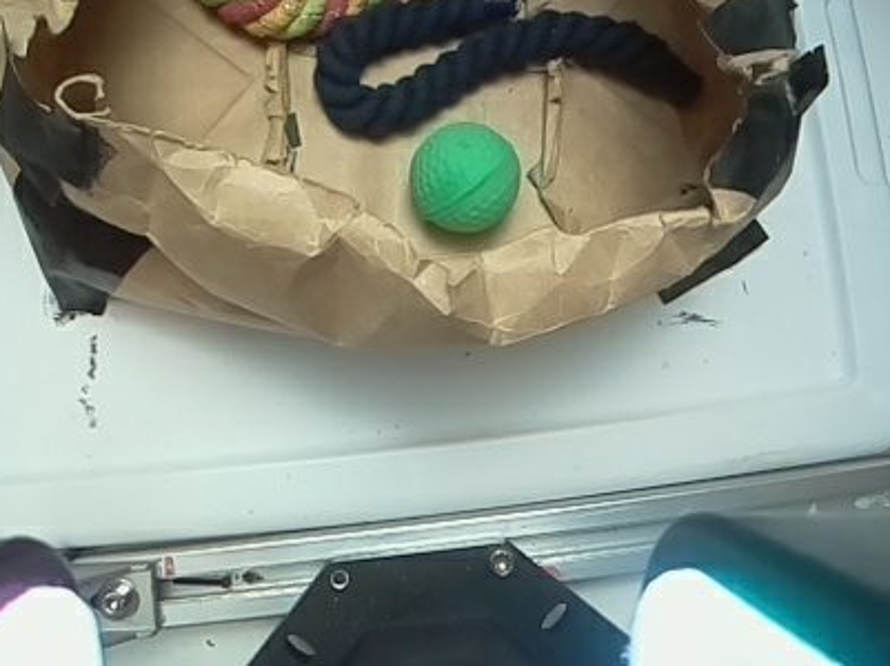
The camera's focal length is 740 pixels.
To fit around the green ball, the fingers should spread four centimetres.
